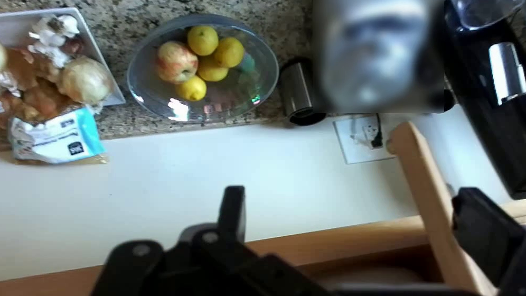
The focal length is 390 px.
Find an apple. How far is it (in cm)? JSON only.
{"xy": [177, 59], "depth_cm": 75.3}
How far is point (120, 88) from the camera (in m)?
0.87
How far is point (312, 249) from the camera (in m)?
0.50
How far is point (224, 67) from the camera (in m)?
0.81
